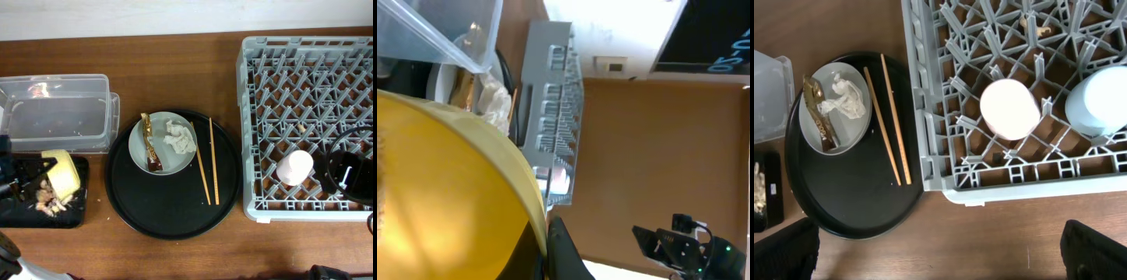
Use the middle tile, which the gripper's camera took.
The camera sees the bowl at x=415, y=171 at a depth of 12.8 cm.
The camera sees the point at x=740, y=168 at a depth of 107.7 cm.
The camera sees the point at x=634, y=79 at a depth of 119.2 cm.
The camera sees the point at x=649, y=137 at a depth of 114.4 cm.
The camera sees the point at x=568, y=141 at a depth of 99.1 cm.
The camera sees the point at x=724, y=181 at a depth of 107.8 cm.
